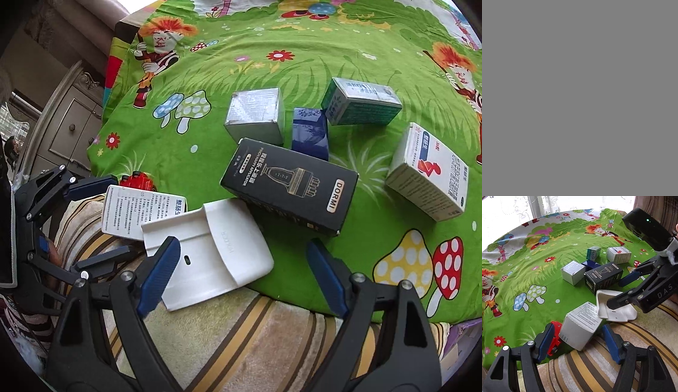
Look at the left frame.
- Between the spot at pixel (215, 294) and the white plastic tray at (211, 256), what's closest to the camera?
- The spot at pixel (215, 294) is in front.
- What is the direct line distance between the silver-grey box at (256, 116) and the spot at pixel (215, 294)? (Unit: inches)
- Best guess: 5.2 in.
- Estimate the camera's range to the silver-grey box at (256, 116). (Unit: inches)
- 5.5 in.
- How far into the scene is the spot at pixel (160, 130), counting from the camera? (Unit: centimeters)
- Close to 22.7 cm.
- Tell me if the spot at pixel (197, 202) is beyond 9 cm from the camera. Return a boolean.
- True
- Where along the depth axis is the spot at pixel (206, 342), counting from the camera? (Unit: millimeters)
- The spot at pixel (206, 342) sits about 79 mm away.
